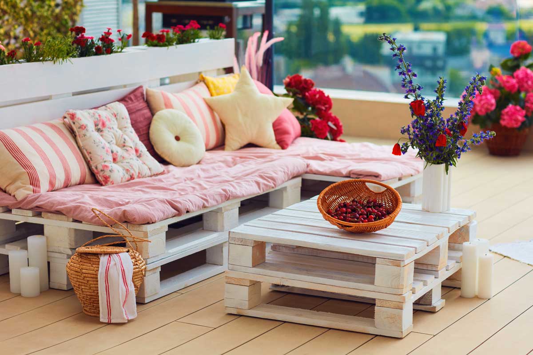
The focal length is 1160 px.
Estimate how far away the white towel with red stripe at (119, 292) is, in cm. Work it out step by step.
Edge pixels: (115, 253), (118, 323)
Real span ≈ 24.7 cm
Span in the image = sqrt((118 - 115)^2 + (323 - 253)^2) = 70 px
Distance from the camera = focal length * real span / span in the image = 1160 * 24.7 / 70 = 409.3 cm
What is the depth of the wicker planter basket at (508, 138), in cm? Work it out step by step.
Edge pixels: (486, 128), (531, 128)
Real span ≈ 33.8 cm
Span in the image = 531 - 486 = 45 px
Distance from the camera = focal length * real span / span in the image = 1160 * 33.8 / 45 = 871.3 cm
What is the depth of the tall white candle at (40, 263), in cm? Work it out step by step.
Edge pixels: (37, 235), (40, 291)
Real span ≈ 22.5 cm
Span in the image = sqrt((40 - 37)^2 + (291 - 235)^2) = 56 px
Distance from the camera = focal length * real span / span in the image = 1160 * 22.5 / 56 = 466.1 cm
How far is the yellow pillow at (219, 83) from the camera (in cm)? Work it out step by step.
Edge pixels: (199, 79), (238, 79)
Real span ≈ 23.6 cm
Span in the image = 238 - 199 = 39 px
Distance from the camera = focal length * real span / span in the image = 1160 * 23.6 / 39 = 701.9 cm
